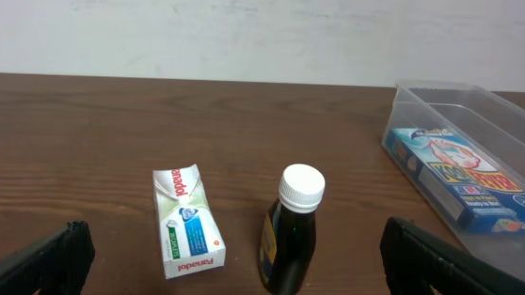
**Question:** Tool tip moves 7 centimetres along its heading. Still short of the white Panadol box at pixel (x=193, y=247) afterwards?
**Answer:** Yes

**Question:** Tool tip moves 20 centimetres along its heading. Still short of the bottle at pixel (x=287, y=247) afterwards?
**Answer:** No

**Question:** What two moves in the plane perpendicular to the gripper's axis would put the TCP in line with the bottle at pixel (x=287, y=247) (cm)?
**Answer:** Right 4.2 centimetres; down 10.4 centimetres

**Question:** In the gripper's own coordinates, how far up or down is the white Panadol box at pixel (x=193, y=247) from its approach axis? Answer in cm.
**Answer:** Down 12.5 centimetres

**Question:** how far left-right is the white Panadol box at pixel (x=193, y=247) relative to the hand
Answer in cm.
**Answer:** Left 2.9 centimetres

